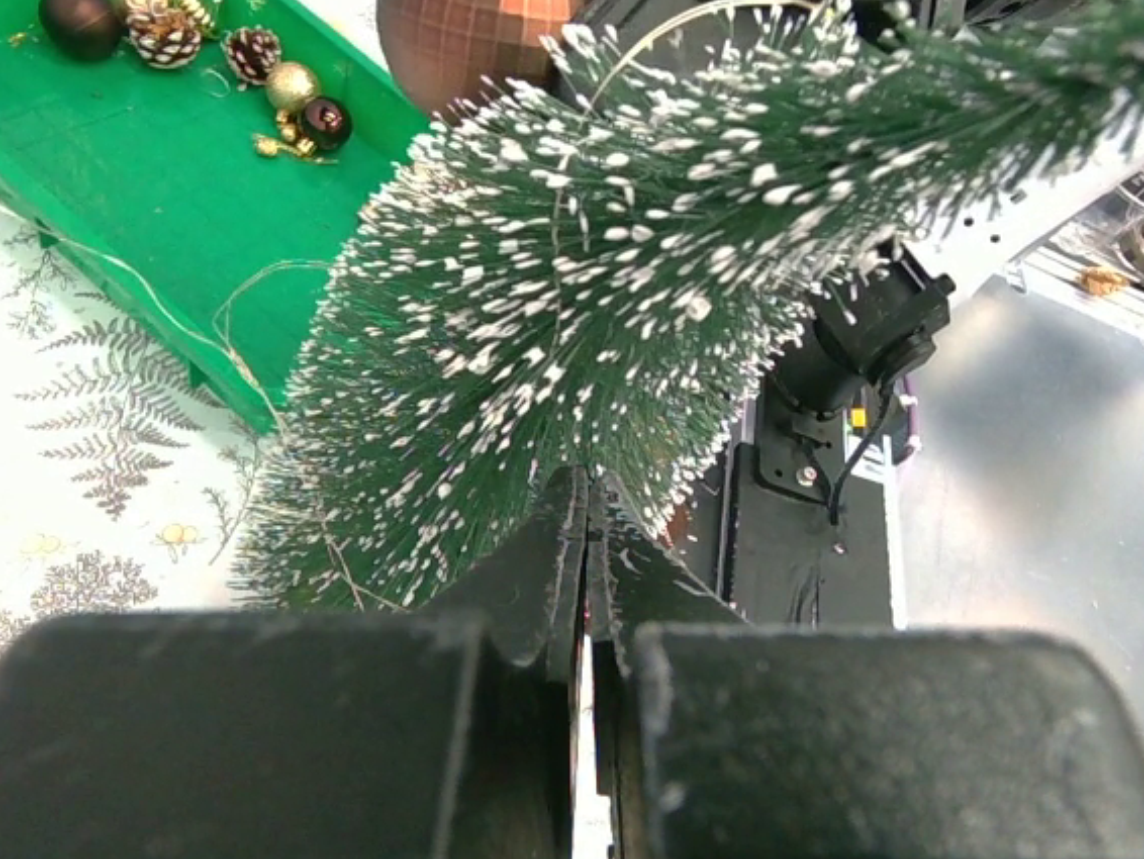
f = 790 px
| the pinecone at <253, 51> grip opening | 4.0 centimetres. |
